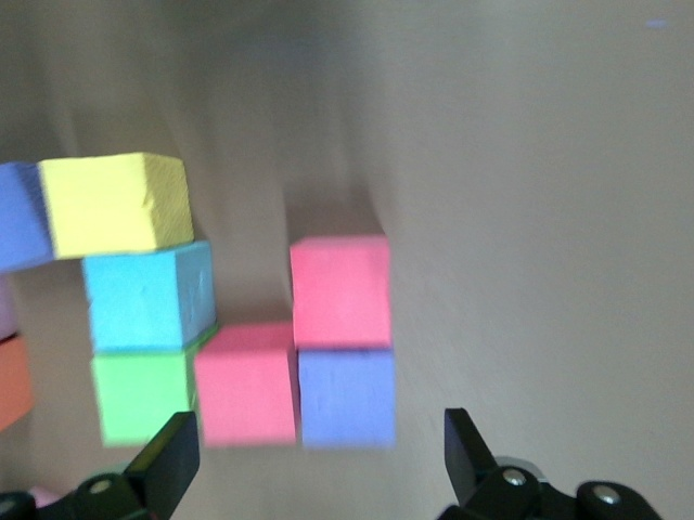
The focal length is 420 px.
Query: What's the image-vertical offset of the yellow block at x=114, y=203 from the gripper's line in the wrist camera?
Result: Up: 84 millimeters
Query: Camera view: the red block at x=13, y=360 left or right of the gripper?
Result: Left
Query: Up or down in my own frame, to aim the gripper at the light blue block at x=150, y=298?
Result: Up
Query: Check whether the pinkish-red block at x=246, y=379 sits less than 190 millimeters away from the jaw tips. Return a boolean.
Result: True
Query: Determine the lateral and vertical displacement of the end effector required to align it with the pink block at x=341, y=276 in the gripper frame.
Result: Right: 7 millimeters, then up: 40 millimeters
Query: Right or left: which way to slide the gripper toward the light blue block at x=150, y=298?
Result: Left
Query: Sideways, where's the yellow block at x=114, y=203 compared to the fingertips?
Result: Left: 128 millimeters
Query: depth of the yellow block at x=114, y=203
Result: About 248 millimeters
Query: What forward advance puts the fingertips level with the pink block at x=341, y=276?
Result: About 93 millimeters
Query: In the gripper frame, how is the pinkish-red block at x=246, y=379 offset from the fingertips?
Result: Left: 52 millimeters, then down: 25 millimeters, then forward: 96 millimeters
